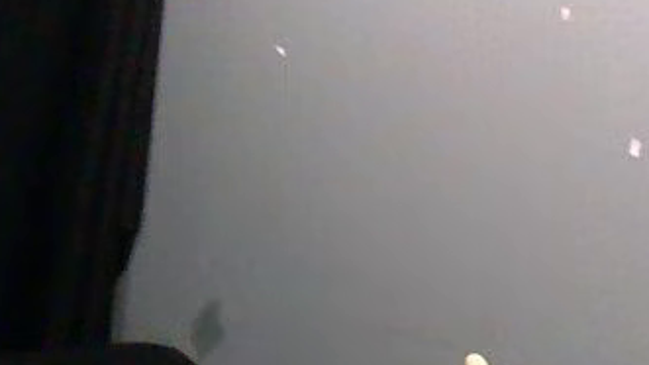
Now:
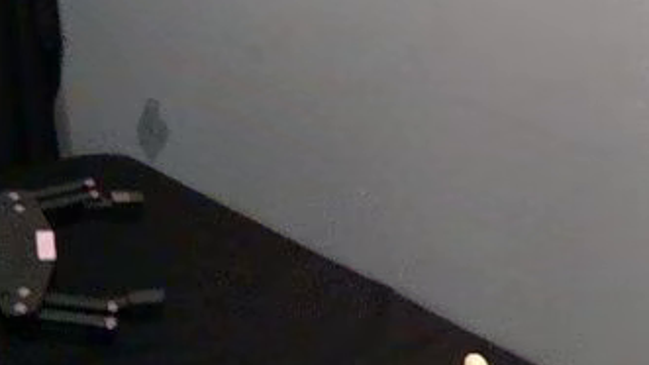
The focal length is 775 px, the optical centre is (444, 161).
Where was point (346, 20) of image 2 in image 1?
[422, 269]
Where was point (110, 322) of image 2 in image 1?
out of view
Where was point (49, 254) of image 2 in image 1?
out of view
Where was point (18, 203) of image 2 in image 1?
out of view
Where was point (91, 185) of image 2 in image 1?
out of view
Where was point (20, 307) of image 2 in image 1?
out of view
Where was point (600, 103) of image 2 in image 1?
out of view
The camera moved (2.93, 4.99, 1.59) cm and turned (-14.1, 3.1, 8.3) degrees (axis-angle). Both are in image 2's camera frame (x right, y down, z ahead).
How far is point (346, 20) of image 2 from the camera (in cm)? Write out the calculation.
Same point in image 1: (422, 269)
Lens distortion: small
Without the rotation = (422, 269) rotated by (14.1, -3.1, -8.3) degrees = (382, 83)
Parallax in y = 83 - 20 = 63 px
Pixels from centre = 83 - 161 = -78 px
Depth = (focal length · move down - pixels from centre · move ahead) / parallax = (775 · 4.99 - (-78) · 1.59) / 63 = (3867.25 - (-124.02)) / 63 = 3991.27 / 63 = 63.4 cm
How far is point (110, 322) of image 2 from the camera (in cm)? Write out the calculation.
Same point in image 1: out of view, so can't triangulate
Depth by eye ≈ 38.7 cm
